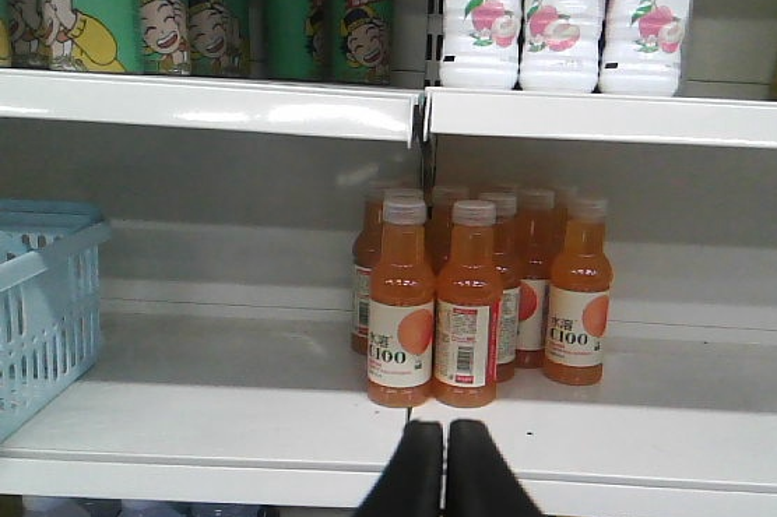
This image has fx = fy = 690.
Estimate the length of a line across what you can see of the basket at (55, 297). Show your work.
Actual span ≈ 19.7 cm
Opposite edges: (55, 203), (55, 396)
Span in the image = 396 - 203 = 193 px
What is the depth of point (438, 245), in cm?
68.9
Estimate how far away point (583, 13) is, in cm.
53.8
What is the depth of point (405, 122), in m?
0.476
